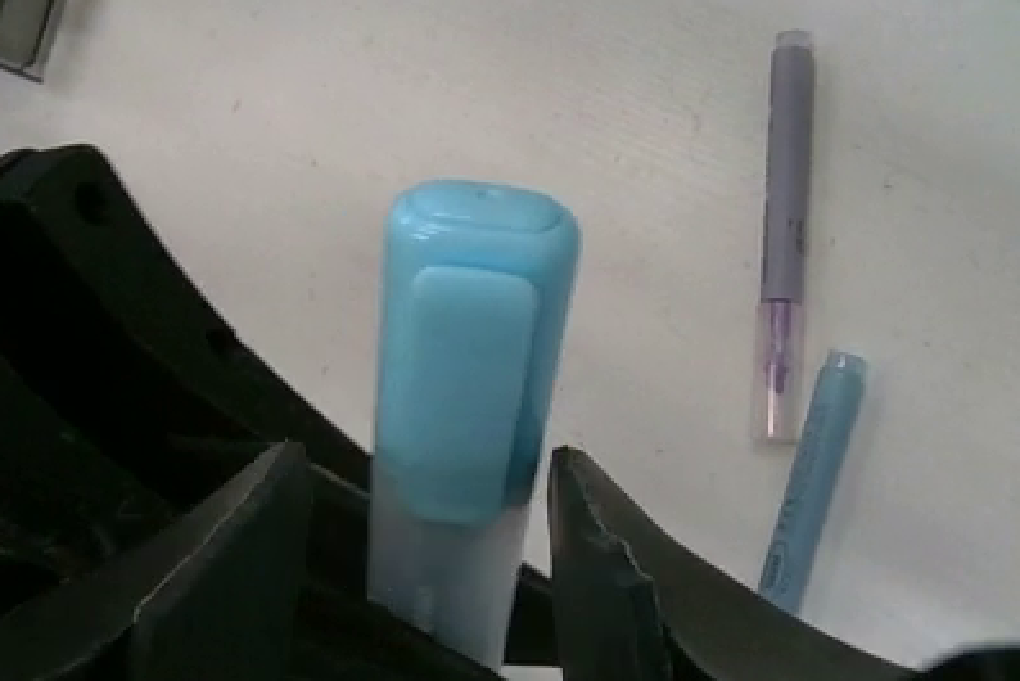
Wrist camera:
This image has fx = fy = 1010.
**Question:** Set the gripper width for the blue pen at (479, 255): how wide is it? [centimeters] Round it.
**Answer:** 2

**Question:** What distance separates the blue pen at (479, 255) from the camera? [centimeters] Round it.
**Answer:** 12

